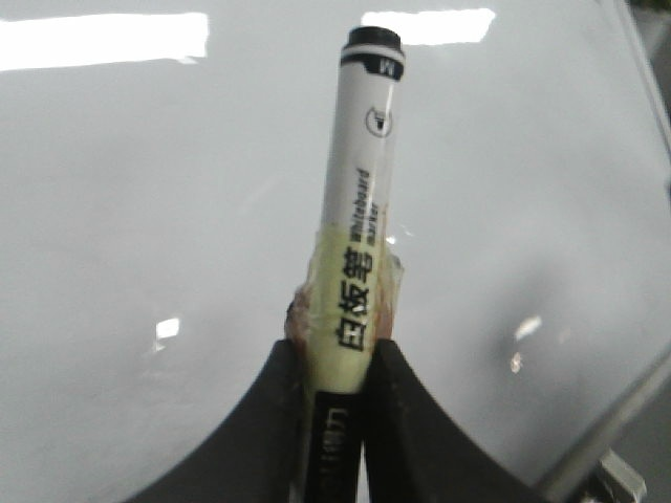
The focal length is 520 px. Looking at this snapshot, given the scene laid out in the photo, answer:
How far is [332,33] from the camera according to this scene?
27.4 centimetres

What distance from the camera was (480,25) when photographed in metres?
0.354

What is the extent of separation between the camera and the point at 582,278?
0.369 m

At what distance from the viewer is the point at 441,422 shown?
8.2cm

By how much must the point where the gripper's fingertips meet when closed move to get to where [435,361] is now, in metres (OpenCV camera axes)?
(0.052, 0.035, 0.154)

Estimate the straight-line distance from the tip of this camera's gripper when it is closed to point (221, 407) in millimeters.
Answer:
104

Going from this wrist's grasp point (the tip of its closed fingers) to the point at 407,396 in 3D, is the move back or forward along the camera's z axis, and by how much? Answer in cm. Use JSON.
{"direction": "back", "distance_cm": 2.8}

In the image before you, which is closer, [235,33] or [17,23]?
[17,23]

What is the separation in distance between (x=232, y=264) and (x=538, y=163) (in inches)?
9.59

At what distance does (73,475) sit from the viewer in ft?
0.567

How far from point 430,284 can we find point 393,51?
184 mm

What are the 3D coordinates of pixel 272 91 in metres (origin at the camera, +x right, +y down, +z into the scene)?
(-0.030, -0.066, 0.244)

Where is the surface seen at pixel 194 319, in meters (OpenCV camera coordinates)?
(-0.056, 0.035, 0.204)

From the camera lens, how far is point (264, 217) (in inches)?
9.05

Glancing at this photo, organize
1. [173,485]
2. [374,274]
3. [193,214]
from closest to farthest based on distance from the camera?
[173,485], [374,274], [193,214]

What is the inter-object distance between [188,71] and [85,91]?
4.3 cm

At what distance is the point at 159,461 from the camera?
0.188 m

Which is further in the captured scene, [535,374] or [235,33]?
[535,374]

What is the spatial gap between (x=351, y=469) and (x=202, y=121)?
0.163 m

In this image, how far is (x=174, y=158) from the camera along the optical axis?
0.211 m

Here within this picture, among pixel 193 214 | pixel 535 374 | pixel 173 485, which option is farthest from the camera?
pixel 535 374

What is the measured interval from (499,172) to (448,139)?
4.8cm

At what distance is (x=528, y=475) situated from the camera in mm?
299

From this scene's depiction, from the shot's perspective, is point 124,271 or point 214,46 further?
point 214,46

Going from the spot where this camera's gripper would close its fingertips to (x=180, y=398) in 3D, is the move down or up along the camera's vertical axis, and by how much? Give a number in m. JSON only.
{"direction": "down", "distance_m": 0.030}

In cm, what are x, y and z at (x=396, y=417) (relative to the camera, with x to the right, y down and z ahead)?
(1.0, 3.0, 8.2)

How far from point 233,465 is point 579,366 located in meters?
0.335
